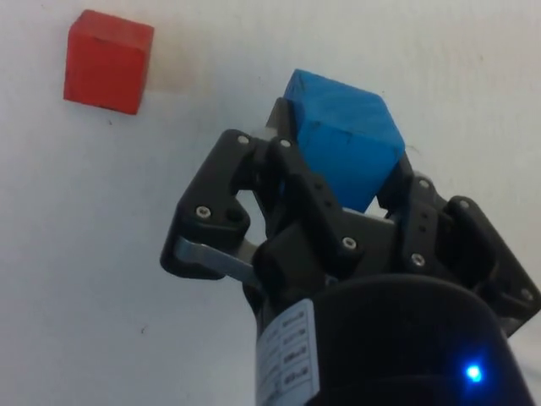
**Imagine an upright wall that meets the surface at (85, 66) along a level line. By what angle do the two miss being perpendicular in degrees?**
1

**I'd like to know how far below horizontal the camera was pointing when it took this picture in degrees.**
55

